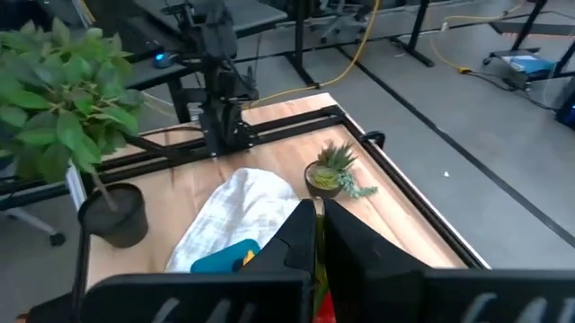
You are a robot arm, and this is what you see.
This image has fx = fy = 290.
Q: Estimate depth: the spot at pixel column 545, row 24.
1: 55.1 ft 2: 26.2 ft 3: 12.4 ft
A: 3
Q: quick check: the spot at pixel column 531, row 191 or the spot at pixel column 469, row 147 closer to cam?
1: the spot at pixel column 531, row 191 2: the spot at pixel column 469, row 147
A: 1
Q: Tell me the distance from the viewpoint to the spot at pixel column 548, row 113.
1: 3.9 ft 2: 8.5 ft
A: 2
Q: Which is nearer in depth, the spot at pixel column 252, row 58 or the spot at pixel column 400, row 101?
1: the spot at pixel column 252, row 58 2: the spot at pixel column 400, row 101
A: 2
